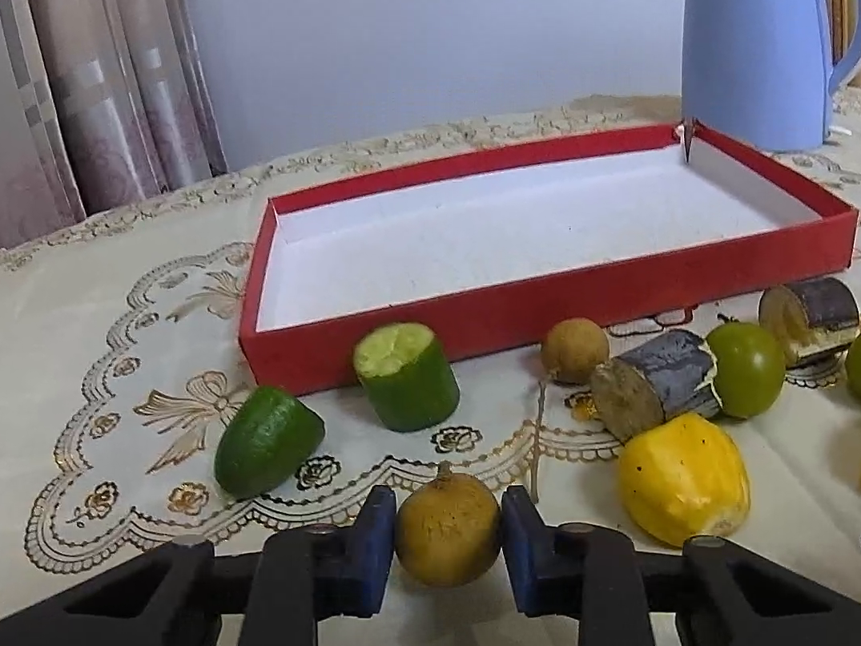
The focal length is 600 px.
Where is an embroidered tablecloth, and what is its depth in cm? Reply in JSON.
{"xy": [13, 345], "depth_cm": 35.0}
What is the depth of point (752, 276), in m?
0.267
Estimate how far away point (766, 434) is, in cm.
20.1
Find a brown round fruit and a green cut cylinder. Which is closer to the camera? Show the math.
Brown round fruit: at (449, 530), depth: about 13.2 cm
Green cut cylinder: at (407, 377), depth: about 21.5 cm
Compare the depths: 13.2 < 21.5
Closer to the camera: brown round fruit
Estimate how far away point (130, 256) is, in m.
0.441
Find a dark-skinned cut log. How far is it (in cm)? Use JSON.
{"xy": [653, 385], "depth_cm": 18.8}
